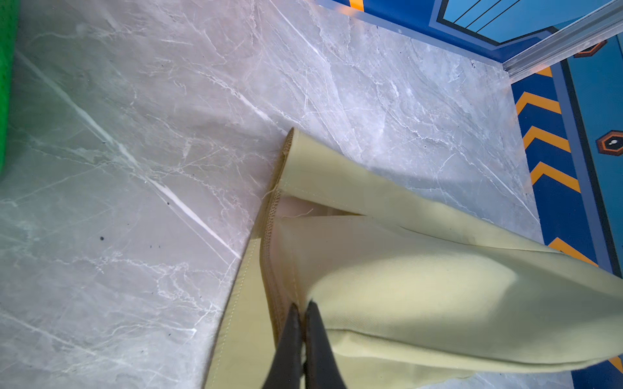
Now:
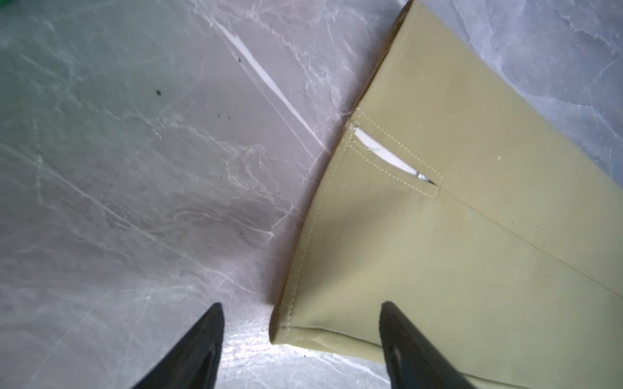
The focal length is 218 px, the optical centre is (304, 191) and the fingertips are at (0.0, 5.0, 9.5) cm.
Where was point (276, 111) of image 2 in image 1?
[198, 235]
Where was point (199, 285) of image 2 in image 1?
[132, 385]
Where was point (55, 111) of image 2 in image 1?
[14, 268]
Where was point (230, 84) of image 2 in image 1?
[160, 222]
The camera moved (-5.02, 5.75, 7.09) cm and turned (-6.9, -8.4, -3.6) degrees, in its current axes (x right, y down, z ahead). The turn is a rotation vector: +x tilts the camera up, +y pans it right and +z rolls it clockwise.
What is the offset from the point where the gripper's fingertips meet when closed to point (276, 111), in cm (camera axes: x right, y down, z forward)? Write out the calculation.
In image 1: (198, 235)
Lens distortion: small, but non-square pixels can throw off triangulation
Estimated depth: about 14.6 cm
Right of the camera: about -1.9 cm
Down from the camera: about -5.0 cm
Offset = (right, down, depth) - fingertips = (-1.9, -5.0, 14.6) - (0.0, 5.0, 9.5) = (-1.9, -10.0, 5.1) cm
Would the fingertips close on that exact spot? no
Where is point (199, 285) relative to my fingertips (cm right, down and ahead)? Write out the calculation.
In image 1: (132, 385)
Lens distortion: small, but non-square pixels can throw off triangulation
Estimated depth: about 13.2 cm
Right of the camera: about -6.4 cm
Down from the camera: about 5.4 cm
Offset = (right, down, depth) - fingertips = (-6.4, 5.4, 13.2) - (0.0, 5.0, 9.5) = (-6.4, 0.4, 3.7) cm
Would the fingertips close on that exact spot? no
